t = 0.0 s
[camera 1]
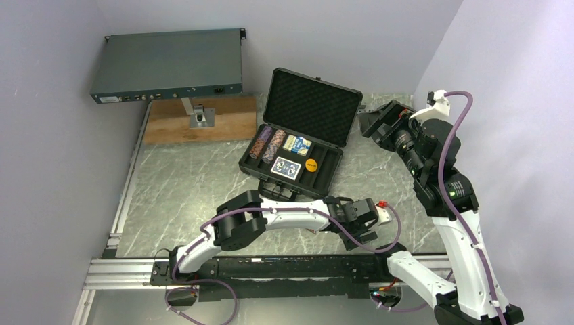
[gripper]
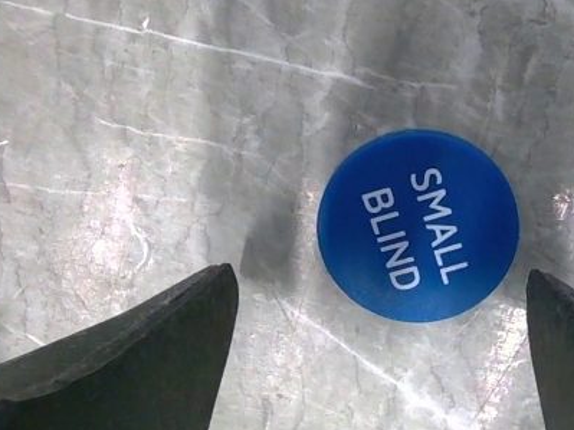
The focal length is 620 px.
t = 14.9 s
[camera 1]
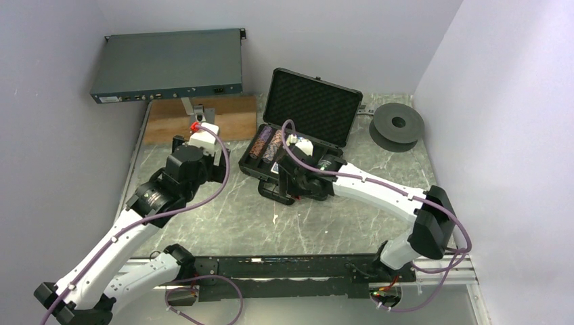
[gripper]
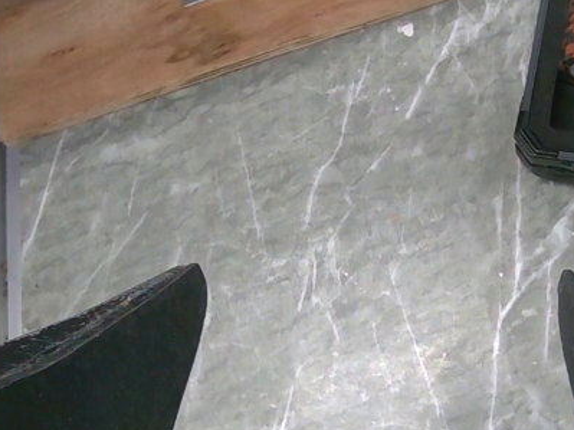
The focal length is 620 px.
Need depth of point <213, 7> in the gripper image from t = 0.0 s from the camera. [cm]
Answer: The camera is 14.4 centimeters from point <213, 7> in the gripper image from t = 0.0 s.
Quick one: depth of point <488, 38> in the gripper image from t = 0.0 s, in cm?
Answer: That's 13.3 centimeters.
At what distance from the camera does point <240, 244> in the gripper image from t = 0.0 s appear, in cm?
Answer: It's about 16.1 centimeters away.
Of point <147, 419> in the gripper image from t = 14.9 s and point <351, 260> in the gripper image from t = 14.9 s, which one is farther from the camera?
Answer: Point <351, 260> in the gripper image from t = 14.9 s is further away.
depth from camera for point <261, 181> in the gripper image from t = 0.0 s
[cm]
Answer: About 15.5 centimeters from the camera.
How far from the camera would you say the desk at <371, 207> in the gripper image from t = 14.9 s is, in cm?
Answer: 41.8 centimeters or so.
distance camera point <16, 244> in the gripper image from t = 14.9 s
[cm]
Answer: The camera is 52.2 centimeters from point <16, 244> in the gripper image from t = 14.9 s.
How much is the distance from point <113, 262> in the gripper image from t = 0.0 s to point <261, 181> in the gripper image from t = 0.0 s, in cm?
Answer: Looks like 4.5 centimeters.
